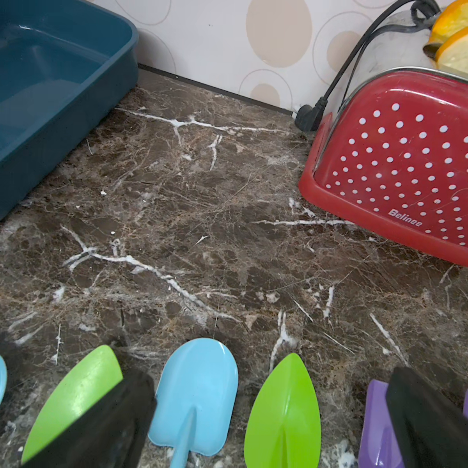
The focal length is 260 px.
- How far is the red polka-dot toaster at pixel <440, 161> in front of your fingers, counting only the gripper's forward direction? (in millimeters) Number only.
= 208
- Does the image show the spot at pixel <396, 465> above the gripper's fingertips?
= no
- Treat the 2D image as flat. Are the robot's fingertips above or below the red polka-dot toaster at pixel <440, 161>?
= below
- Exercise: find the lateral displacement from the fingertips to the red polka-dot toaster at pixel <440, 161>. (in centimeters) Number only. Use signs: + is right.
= +17
